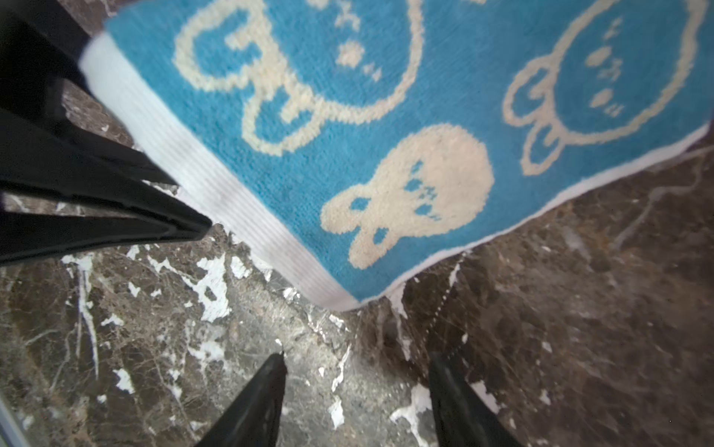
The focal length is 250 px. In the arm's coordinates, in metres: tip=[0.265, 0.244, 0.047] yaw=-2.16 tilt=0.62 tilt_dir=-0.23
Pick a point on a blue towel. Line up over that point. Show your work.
Blue towel: at (385, 135)
Where the gripper would land: (370, 334)
Offset right in the picture ≈ 0.015 m
Offset up in the picture ≈ 0.078 m
Picture right, in the arm's axes = (cos(yaw), sin(yaw)) = (cos(-2.16), sin(-2.16)) = (-0.556, -0.831)
Picture up, in the arm's axes = (-sin(yaw), cos(yaw)) = (0.831, -0.556)
Move = offset right × picture right + offset up × picture up = 0.015 × (-0.556, -0.831) + 0.078 × (0.831, -0.556) = (0.056, -0.056) m
New position = tip + move = (0.265, 0.244) + (0.056, -0.056) = (0.321, 0.188) m
Distance to move = √(0.056² + (-0.056)²) = 0.079 m
Lined up before moving (within 0.02 m)? 0.079 ≥ 0.02, so no
